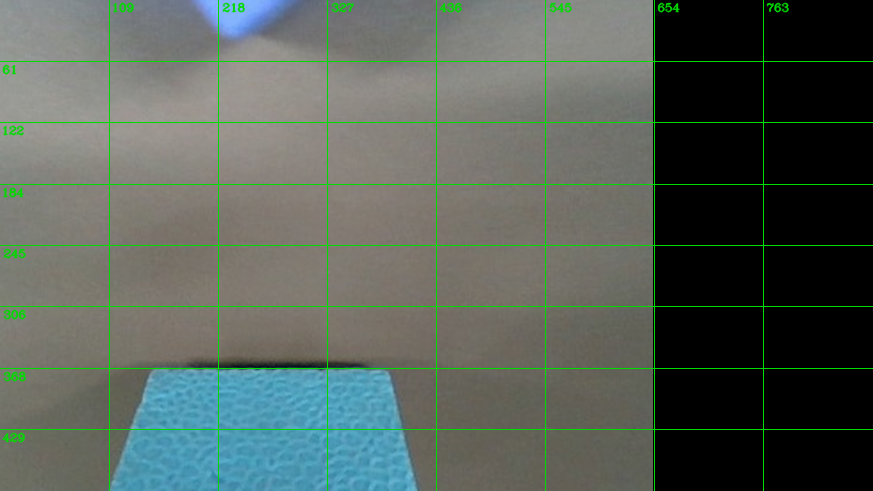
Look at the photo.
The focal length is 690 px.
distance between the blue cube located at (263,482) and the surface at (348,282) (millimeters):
59
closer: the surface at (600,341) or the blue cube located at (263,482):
blue cube located at (263,482)
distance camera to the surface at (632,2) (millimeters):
155
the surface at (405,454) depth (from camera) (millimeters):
140
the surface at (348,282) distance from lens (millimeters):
172
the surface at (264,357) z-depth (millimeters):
178
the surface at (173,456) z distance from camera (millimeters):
135
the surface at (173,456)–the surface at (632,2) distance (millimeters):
136
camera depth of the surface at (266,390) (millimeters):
160
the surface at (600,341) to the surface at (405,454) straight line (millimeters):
70
